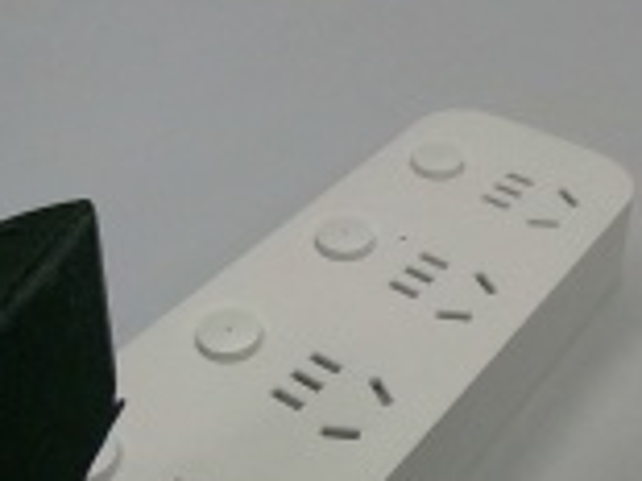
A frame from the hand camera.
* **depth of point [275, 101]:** 14 inches
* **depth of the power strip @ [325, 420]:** 7 inches
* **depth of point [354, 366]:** 8 inches
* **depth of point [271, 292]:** 9 inches
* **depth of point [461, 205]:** 9 inches
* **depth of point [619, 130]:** 13 inches
